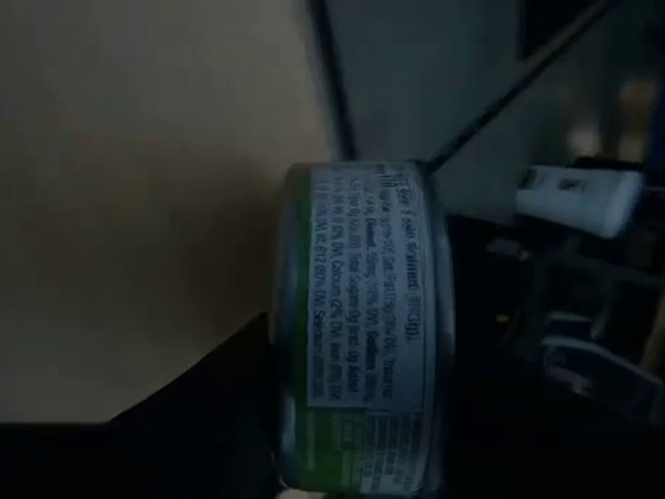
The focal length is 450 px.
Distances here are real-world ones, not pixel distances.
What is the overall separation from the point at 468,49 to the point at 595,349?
1798 mm

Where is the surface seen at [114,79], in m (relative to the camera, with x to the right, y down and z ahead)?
(-0.113, -0.088, 0.226)

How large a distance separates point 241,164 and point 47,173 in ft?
0.396

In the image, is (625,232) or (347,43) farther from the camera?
(625,232)

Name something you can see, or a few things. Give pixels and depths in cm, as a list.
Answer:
- green-labelled tin [365, 326]: 8.3 cm

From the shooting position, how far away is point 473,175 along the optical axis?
2383 mm

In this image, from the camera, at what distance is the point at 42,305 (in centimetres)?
22.8

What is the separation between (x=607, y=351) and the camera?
263.5cm

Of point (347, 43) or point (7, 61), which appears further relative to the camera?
point (347, 43)

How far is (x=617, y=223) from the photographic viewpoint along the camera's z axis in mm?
2740

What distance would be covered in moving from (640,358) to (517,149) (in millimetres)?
1366

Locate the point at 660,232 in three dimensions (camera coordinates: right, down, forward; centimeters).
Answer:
(203.7, -10.7, 291.2)

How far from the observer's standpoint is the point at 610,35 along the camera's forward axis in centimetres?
323.5

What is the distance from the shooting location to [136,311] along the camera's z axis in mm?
272

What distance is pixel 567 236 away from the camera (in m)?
2.958

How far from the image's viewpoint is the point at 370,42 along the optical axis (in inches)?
61.87

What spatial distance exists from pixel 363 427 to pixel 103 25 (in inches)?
9.00

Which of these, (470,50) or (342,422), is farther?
(470,50)
